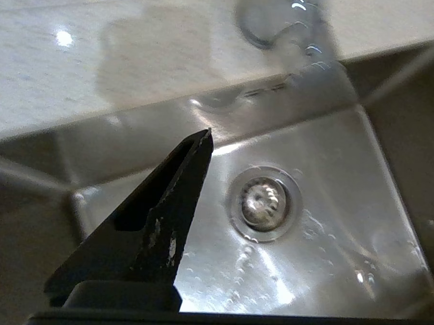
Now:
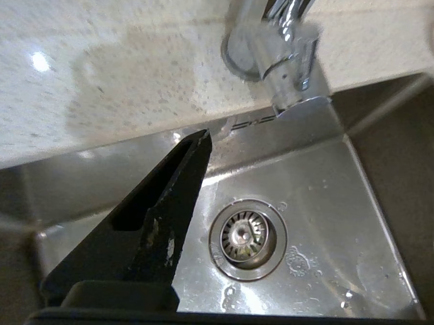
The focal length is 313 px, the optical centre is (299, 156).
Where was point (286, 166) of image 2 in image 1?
[300, 135]
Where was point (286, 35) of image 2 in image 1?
[293, 2]
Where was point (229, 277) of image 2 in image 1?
[246, 238]
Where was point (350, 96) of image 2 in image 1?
[362, 64]
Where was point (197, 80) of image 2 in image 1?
[213, 48]
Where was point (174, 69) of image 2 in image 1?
[191, 38]
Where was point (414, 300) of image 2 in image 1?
[424, 265]
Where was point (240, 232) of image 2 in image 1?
[256, 198]
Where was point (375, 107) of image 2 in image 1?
[389, 76]
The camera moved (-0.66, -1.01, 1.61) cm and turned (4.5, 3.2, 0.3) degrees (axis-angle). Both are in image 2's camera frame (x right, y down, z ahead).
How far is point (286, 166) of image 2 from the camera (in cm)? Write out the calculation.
In image 1: (300, 135)
Lens distortion: small
Corrected for the turn = (300, 135) rotated by (-4.5, -3.2, -0.3) degrees = (282, 160)
Disparity in y = 160 − 166 = -6 px, too small to triangulate
Estimated depth ≈ 53.8 cm
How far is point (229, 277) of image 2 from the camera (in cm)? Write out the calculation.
In image 1: (246, 238)
Lens distortion: small
Corrected for the turn = (246, 238) rotated by (-4.5, -3.2, -0.3) degrees = (227, 266)
Disparity in y = 266 − 277 = -11 px
Pixels from centre = 266 − 156 = 110 px
Depth = (focal length × move down − pixels from centre × move ahead) / disparity = (313 × (-1.01) − 110 × 1.61) / (-11) = (-316.13 − 177.1) / (-11) = -493.23 / (-11) = 44.8 cm
